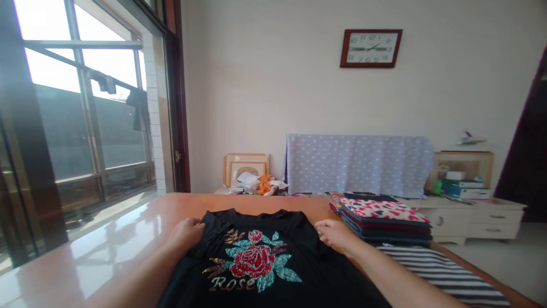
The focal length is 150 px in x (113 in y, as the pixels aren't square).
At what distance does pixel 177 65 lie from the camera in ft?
3.952

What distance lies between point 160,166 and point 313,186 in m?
1.505

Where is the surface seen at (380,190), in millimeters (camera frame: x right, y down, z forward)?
(1054, 487, 1588)

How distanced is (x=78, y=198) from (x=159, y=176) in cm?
92.3

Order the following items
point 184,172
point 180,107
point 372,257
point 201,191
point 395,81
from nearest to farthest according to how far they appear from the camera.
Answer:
point 372,257
point 180,107
point 184,172
point 201,191
point 395,81

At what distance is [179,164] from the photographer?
4.524ft

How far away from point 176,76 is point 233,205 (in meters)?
1.421

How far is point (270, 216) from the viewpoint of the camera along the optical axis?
0.641 meters

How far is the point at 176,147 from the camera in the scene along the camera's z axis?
1.302m

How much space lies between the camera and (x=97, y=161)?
2218 millimetres

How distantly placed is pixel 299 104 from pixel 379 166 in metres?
1.154

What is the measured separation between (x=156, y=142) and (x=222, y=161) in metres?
0.659

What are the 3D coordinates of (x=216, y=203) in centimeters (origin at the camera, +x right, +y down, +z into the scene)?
(-30.2, 34.8, 77.0)

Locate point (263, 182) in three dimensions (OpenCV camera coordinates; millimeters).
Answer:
(-96, 359, 1400)

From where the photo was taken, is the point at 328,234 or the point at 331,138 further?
the point at 331,138

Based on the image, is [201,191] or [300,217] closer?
[300,217]

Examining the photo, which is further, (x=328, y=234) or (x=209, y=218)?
(x=209, y=218)

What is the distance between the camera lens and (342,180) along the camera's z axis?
1532mm

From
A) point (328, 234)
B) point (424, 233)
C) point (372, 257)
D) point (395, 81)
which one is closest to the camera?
point (372, 257)

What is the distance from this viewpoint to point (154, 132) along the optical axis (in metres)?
1.337

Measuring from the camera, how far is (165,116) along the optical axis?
4.028ft

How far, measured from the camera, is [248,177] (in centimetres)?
157.0

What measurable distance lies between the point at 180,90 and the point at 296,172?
1.392m
